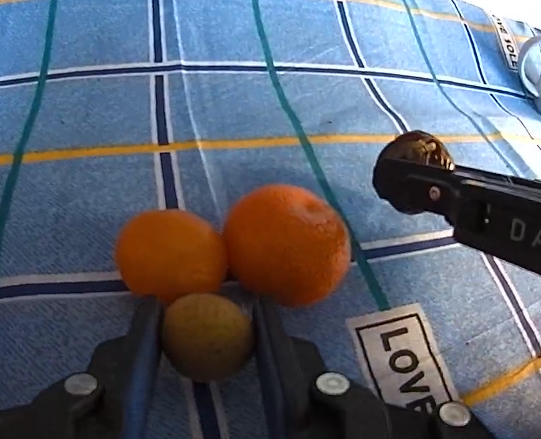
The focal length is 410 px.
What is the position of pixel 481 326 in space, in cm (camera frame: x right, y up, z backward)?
(9.8, -4.9, -16.5)

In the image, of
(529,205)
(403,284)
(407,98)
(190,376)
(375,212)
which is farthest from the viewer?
(407,98)

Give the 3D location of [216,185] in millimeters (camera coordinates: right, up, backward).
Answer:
(-25, 16, -191)

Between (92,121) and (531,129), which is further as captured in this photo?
(531,129)

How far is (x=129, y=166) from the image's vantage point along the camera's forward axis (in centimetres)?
18.9

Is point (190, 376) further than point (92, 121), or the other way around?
point (92, 121)

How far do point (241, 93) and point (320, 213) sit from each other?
0.136 metres

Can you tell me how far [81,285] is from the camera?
0.141 metres

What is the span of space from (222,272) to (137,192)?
0.069m

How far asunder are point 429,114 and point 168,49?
195 mm

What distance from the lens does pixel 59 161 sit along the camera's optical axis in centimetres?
18.2

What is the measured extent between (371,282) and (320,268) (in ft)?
0.139

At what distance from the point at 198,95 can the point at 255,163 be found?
7.0 cm

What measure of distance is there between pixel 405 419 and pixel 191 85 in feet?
0.742

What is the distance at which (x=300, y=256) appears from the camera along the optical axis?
13.5cm

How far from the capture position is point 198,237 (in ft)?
0.433

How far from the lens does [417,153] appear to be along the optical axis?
17.2cm

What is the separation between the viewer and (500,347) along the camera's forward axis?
158 millimetres

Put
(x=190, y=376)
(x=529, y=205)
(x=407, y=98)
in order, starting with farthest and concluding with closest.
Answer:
(x=407, y=98) > (x=190, y=376) > (x=529, y=205)

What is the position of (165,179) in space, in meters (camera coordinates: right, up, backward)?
(-0.049, 0.019, -0.187)

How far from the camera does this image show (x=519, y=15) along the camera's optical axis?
0.915m

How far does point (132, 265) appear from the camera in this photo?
0.128 metres

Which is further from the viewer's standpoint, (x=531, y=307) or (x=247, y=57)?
(x=247, y=57)
